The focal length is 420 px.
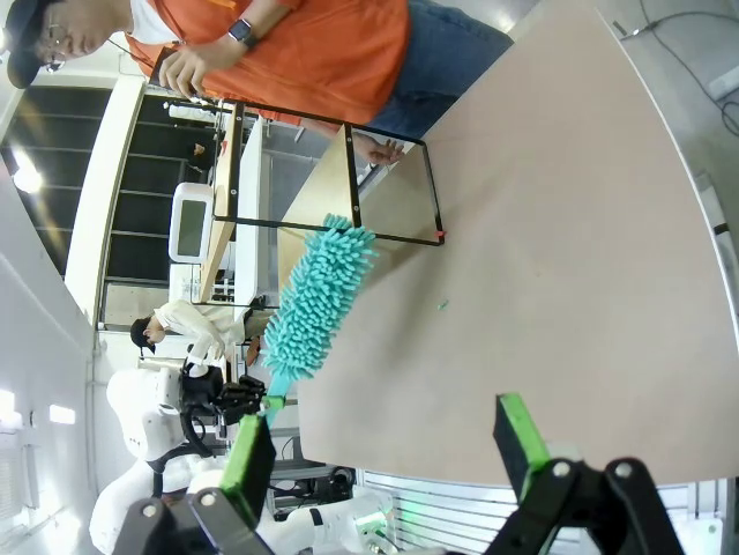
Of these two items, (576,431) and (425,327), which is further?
(425,327)

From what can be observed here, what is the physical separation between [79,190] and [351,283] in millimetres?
6649

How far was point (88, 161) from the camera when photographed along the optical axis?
17.616 feet

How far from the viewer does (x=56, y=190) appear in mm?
5017

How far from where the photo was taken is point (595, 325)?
0.404 metres

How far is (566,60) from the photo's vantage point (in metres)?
0.434

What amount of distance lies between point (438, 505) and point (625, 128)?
818 mm

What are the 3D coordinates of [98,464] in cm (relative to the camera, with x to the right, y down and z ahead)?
(-393.6, 258.9, 469.4)

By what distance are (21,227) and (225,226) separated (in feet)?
10.195

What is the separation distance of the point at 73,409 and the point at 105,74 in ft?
18.078

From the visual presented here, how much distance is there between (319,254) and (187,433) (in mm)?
403

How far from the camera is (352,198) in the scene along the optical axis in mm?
602

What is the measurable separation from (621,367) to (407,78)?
0.679 m

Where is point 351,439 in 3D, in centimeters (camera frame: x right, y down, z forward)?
(-4.2, 35.6, 91.0)

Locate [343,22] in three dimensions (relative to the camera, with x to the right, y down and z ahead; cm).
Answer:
(-4.9, -48.9, 66.2)

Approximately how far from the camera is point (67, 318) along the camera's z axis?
3.870 m

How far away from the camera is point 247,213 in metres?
2.260

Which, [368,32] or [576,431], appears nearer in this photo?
[576,431]

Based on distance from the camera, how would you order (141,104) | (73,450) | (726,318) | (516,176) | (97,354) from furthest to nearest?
(141,104) → (97,354) → (73,450) → (516,176) → (726,318)

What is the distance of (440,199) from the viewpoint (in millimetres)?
672

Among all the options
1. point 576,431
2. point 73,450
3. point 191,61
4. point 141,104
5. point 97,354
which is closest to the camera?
point 576,431

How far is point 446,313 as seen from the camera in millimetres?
646

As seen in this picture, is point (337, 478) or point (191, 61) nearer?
point (191, 61)
